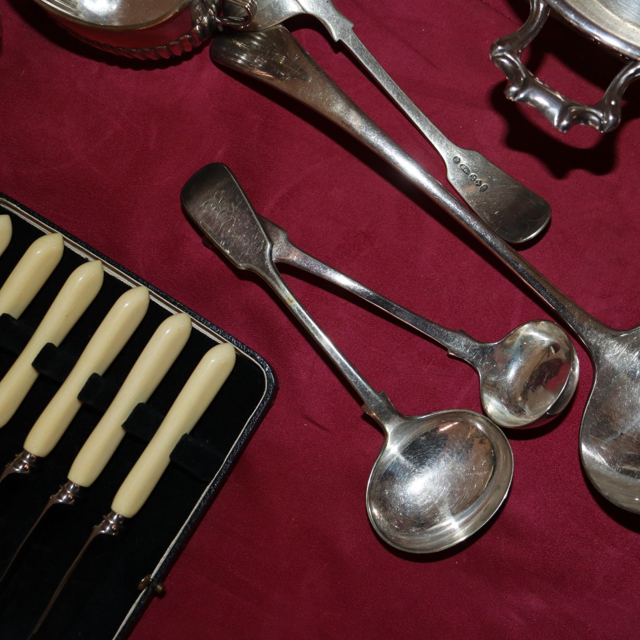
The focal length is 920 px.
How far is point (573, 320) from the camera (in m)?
0.39
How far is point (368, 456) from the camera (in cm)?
39.9
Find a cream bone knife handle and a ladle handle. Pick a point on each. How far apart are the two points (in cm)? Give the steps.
Cream bone knife handle: pixel (173, 428), depth ≈ 37.5 cm
Ladle handle: pixel (340, 109), depth ≈ 39.9 cm
Offset in the image plane ≈ 15.0 cm
Depth offset = 39.9 − 37.5 = 2.4 cm
Total distance = √(offset in the image plane² + depth offset²) = √(15.0² + 2.4²) = 15.2 cm
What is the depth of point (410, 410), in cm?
40.0
